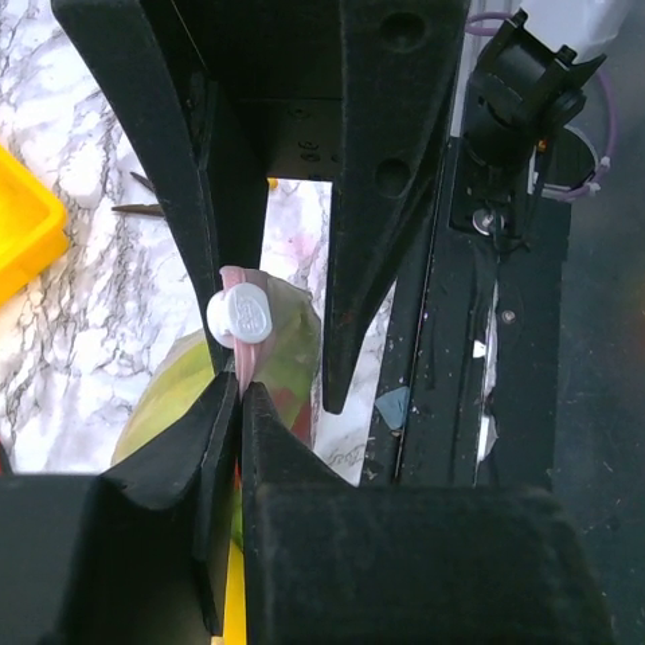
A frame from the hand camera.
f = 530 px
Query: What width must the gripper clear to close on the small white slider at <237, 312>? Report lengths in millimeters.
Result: 17 mm
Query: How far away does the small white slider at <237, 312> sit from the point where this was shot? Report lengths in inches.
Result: I'd estimate 5.4 in.
